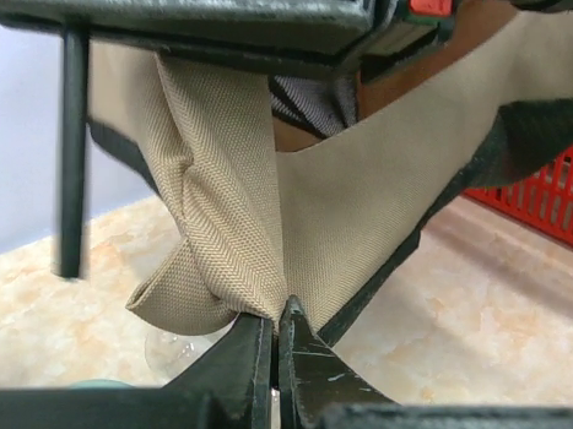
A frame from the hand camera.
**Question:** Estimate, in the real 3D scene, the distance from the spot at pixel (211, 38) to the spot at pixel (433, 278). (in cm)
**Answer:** approx. 47.2 cm

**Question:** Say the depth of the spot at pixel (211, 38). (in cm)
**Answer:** approx. 10.1 cm

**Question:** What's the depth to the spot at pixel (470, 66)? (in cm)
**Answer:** approx. 19.8 cm

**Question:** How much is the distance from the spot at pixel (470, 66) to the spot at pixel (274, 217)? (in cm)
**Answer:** approx. 12.3 cm

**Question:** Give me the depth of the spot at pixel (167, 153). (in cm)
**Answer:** approx. 12.9 cm

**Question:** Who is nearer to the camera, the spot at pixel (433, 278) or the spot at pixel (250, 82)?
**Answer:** the spot at pixel (250, 82)

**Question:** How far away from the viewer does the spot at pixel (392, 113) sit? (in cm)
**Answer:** approx. 18.8 cm

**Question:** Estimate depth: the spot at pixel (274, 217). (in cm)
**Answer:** approx. 12.4 cm

